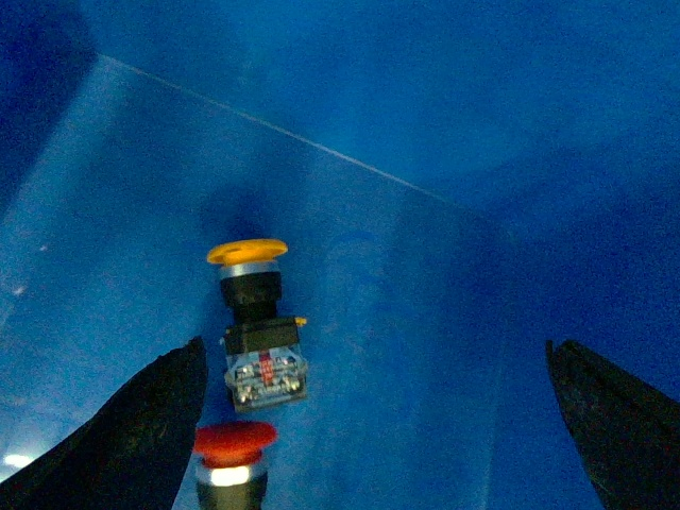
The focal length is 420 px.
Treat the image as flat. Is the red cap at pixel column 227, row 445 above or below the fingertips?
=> below
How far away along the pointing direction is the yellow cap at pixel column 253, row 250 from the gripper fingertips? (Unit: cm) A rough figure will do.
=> 9
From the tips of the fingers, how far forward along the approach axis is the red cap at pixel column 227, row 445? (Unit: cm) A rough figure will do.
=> 3
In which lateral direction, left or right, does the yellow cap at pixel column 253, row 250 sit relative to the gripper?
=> left
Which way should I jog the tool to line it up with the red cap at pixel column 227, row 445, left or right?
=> left
